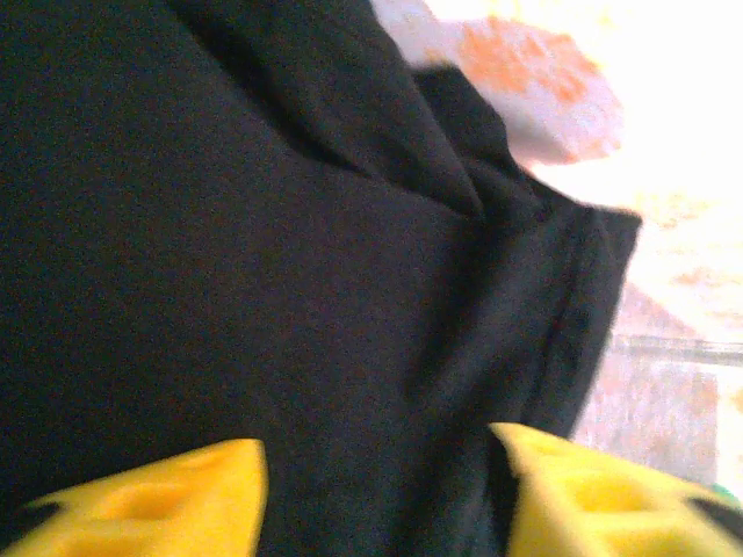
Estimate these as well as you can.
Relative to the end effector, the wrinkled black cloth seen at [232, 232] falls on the left.
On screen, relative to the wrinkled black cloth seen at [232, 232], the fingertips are lower.
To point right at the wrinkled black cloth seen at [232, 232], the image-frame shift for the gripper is up.
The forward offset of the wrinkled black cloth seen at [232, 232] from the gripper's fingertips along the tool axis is 2.4 cm.
